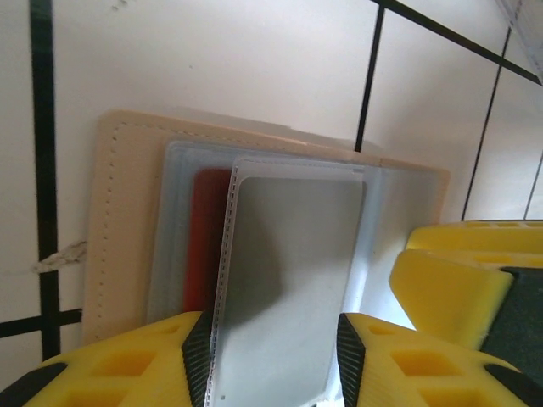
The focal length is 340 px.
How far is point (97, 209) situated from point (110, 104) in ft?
0.081

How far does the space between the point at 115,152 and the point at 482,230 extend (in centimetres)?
14.3

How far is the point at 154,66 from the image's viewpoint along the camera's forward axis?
8.0 centimetres

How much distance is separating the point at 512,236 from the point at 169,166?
13.7 centimetres

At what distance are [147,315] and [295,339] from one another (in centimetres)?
5.5

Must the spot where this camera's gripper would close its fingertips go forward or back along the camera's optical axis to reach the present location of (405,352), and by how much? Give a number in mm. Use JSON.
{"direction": "back", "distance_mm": 25}

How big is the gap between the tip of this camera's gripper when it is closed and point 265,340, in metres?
0.020

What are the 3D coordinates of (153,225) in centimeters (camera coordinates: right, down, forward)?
(-3.0, 0.5, 8.7)

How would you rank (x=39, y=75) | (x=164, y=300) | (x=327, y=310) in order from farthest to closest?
(x=327, y=310) → (x=164, y=300) → (x=39, y=75)

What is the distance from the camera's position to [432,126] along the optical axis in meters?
0.152

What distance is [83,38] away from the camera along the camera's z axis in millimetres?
71

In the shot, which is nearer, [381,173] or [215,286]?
[215,286]

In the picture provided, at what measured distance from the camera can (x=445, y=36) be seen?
0.141 meters

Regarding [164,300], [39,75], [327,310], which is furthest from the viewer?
[327,310]

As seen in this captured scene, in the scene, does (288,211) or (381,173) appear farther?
(381,173)

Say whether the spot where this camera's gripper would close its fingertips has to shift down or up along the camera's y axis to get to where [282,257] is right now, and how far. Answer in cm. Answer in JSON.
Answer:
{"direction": "up", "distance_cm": 1.8}

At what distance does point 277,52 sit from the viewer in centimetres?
9.8

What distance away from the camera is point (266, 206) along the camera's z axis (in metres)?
0.099

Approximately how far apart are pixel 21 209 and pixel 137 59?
0.042 m

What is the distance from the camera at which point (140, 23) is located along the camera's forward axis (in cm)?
7.6

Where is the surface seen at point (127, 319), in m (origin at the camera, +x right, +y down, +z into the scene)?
(-0.038, 0.030, 0.088)

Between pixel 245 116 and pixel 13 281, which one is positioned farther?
pixel 245 116

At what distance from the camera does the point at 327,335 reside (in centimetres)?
13.2

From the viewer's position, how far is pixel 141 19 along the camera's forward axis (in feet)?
0.249

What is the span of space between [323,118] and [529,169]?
20.1 centimetres

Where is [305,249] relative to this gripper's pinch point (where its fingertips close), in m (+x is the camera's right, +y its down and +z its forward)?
(0.011, -0.019, 0.019)

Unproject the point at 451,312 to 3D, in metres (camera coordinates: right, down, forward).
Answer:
(0.052, 0.030, 0.094)
